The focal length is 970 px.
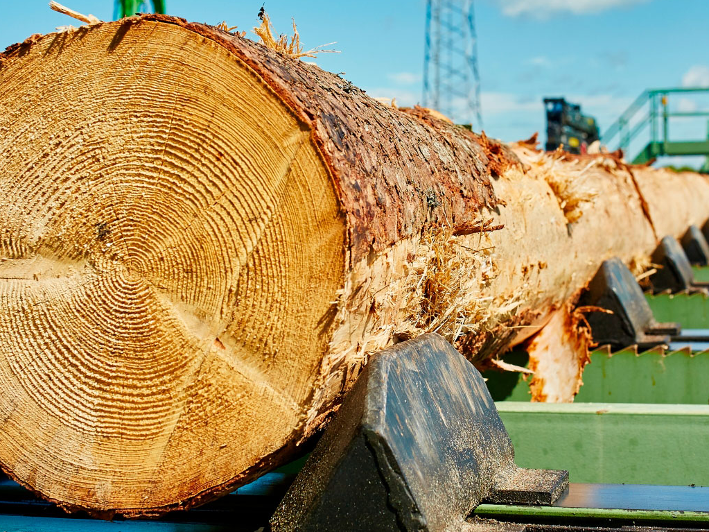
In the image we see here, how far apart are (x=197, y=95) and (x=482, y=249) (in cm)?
106

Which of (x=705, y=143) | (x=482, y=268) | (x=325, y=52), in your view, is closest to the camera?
(x=325, y=52)

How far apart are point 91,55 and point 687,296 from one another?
154 inches

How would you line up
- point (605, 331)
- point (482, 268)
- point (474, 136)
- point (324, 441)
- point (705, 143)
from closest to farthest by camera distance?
point (324, 441), point (482, 268), point (474, 136), point (605, 331), point (705, 143)

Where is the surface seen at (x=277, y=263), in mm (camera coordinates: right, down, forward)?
(-145, -4, 1862)

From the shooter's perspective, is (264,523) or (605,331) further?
(605,331)

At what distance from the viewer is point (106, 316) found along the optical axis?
1953mm

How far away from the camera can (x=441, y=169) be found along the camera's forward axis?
250 cm

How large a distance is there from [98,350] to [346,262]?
0.54 metres

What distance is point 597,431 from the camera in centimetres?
251

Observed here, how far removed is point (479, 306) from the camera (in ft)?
8.61

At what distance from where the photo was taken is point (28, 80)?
6.86 feet

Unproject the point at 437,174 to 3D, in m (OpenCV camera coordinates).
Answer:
(0.21, -0.23, 2.45)

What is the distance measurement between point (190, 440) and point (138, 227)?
0.43 m

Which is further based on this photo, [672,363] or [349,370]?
[672,363]

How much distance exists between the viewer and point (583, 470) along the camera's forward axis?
2532mm

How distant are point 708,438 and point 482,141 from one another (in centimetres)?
129

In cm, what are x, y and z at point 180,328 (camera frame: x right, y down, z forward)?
(-33, 12, 190)

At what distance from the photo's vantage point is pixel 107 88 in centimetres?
198

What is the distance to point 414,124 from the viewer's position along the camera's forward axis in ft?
8.60

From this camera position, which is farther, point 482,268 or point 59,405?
point 482,268

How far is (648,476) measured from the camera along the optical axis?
2.49 m

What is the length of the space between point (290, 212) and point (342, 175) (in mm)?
122
